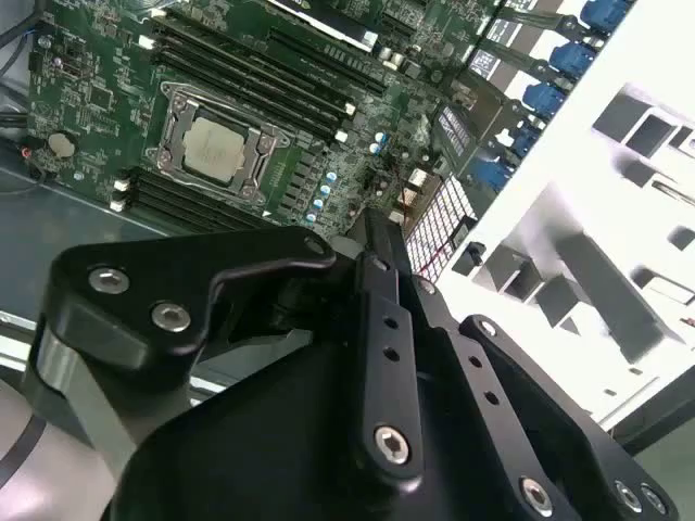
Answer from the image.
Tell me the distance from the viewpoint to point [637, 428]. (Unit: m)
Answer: Approximately 1.839 m
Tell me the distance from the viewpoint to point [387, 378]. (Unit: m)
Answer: Approximately 0.078 m
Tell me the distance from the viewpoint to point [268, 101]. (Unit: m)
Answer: Approximately 0.319 m
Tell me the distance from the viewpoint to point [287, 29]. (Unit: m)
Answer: Approximately 0.295 m
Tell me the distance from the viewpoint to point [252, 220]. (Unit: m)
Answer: Approximately 0.375 m
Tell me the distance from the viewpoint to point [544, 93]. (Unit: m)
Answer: Approximately 0.196 m
